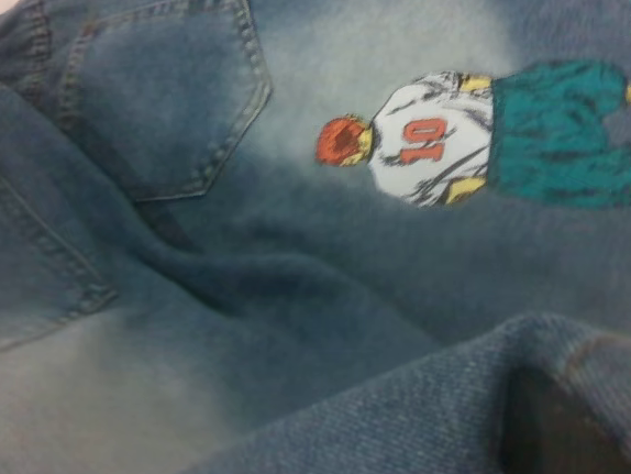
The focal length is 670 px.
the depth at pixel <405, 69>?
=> 339 mm
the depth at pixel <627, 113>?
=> 300 mm
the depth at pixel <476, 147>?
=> 315 mm
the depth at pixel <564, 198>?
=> 295 mm
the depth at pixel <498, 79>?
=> 322 mm
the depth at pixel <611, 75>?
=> 306 mm
